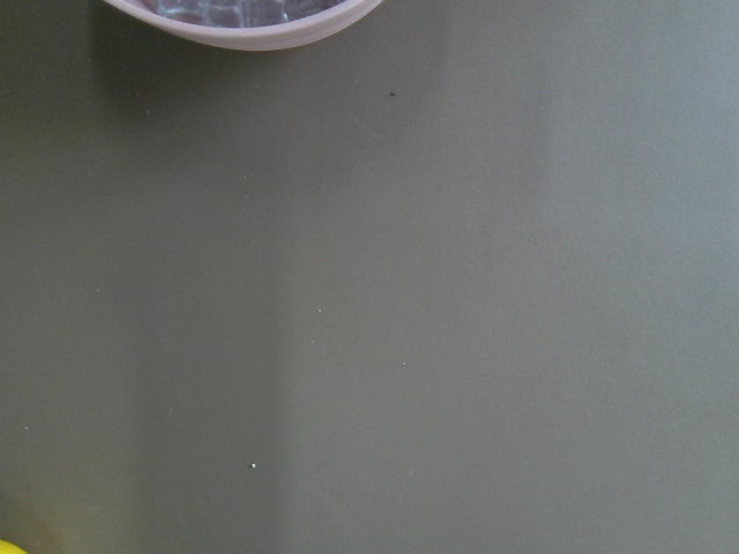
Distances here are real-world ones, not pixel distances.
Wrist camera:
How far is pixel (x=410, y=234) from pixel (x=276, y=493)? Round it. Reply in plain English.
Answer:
Straight-line distance, pixel (x=410, y=234) to pixel (x=276, y=493): 18 cm.
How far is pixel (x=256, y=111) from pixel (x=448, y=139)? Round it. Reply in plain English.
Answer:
Straight-line distance, pixel (x=256, y=111) to pixel (x=448, y=139): 11 cm.
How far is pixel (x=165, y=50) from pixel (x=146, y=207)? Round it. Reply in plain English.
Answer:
Straight-line distance, pixel (x=165, y=50) to pixel (x=146, y=207): 9 cm.
